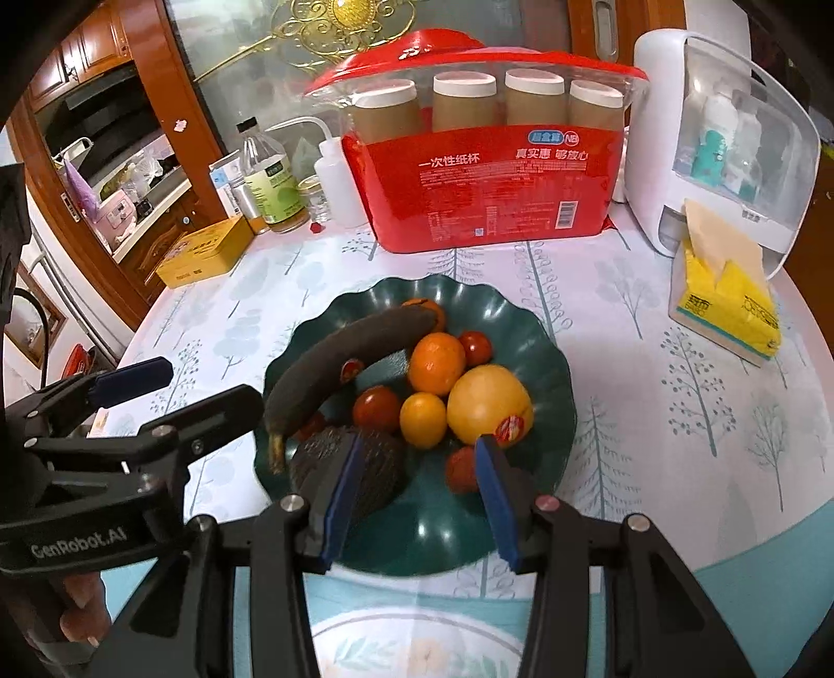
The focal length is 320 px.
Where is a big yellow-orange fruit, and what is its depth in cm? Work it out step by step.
Pixel: (488, 401)
Edge pixels: (447, 402), (532, 408)
Apparent size = sqrt((532 - 447)^2 + (408 - 402)^2) = 85 px
True size ≈ 5.2 cm
Distance from the camera = focal length * true size / apparent size = 320 * 5.2 / 85 = 19.6 cm
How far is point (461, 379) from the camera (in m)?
0.20
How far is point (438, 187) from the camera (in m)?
0.27
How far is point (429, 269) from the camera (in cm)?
33.0
